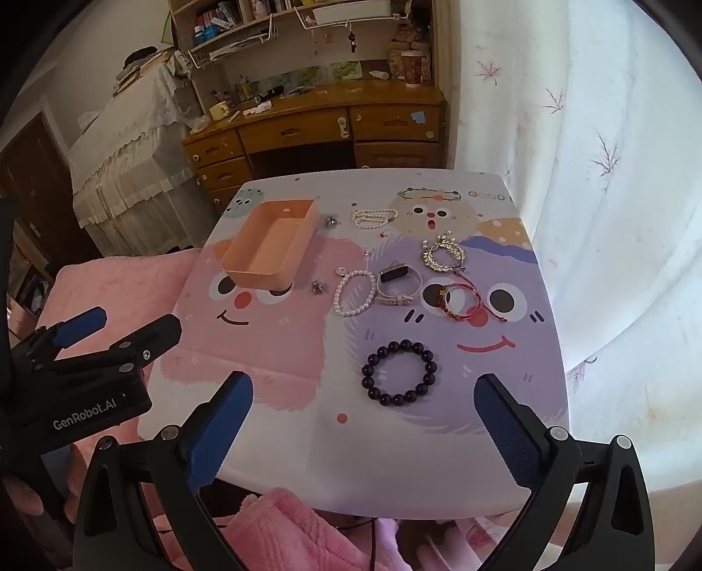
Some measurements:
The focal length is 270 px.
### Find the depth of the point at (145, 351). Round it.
10 cm

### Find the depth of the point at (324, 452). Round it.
29 cm

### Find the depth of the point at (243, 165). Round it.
108 cm

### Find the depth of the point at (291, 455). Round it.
29 cm

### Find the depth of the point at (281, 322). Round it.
40 cm

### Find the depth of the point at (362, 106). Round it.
81 cm

